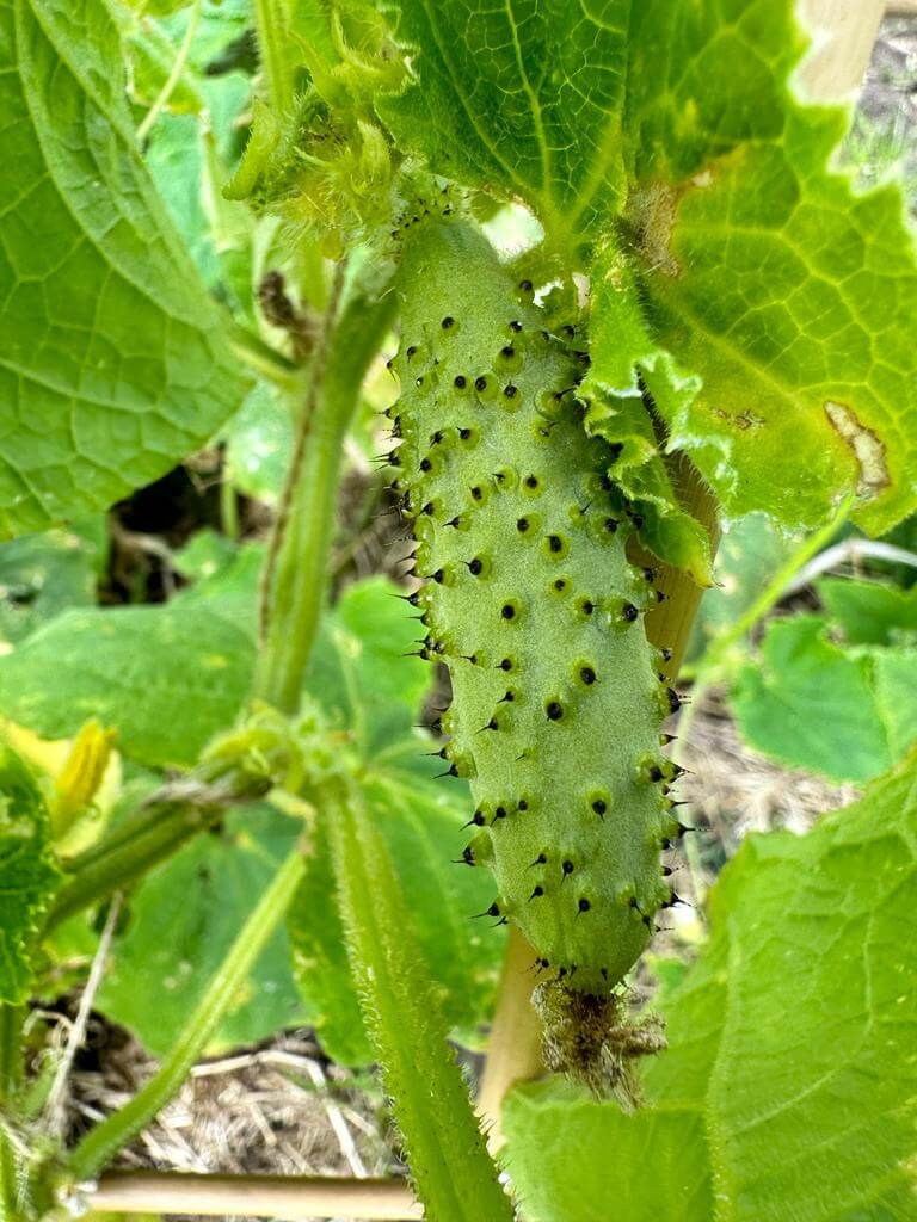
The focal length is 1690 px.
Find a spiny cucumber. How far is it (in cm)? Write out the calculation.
Location: (529, 612)
Edge pixels: (450, 221), (609, 991)
Size in pixels = √((609 − 450)² + (991 − 221)²) = 786 px
Real size ≈ 9.5 cm
Depth = focal length × real size / size in pixels = 1690 × 9.5 / 786 = 20.4 cm
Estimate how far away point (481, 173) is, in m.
0.22
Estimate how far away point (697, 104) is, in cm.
19.2
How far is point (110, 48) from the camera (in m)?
0.26
